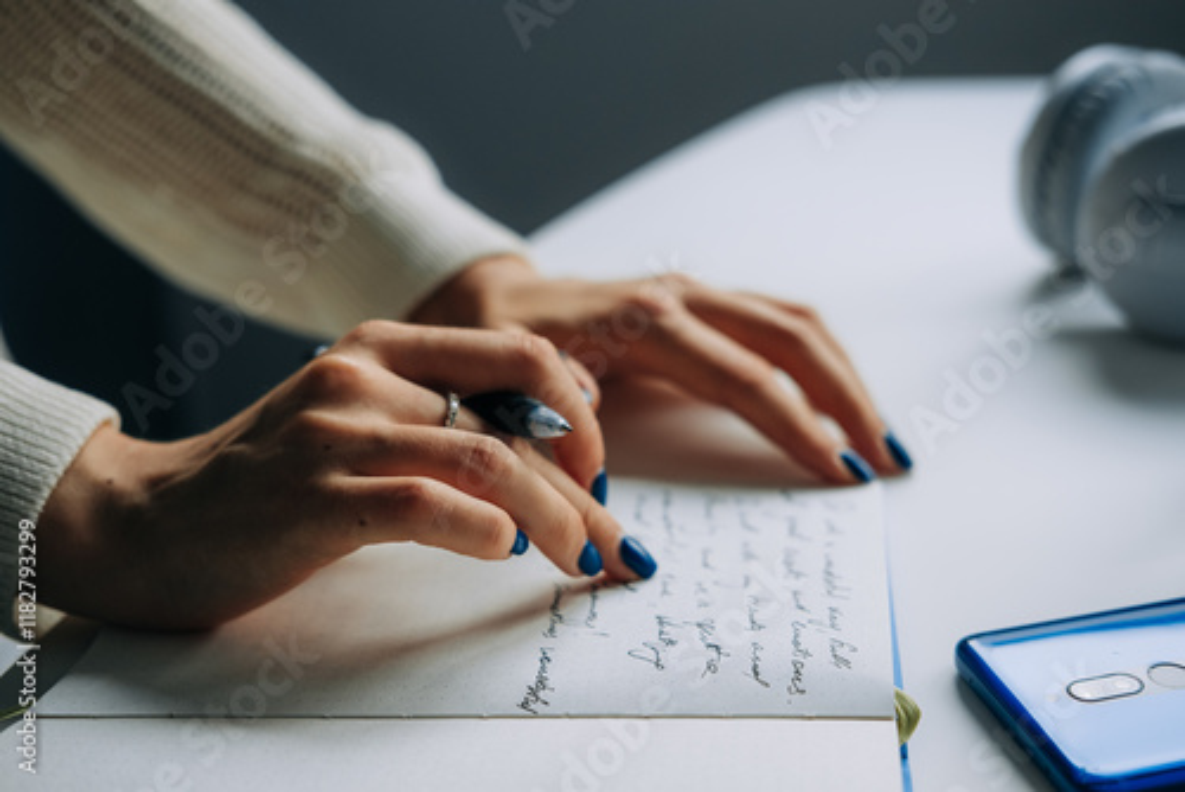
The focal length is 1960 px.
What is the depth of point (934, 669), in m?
0.479
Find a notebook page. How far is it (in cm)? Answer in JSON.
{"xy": [553, 629], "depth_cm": 49.1}
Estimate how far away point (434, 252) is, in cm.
65.4
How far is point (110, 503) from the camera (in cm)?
50.8
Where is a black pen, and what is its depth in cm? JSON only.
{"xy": [508, 411], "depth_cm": 52.5}
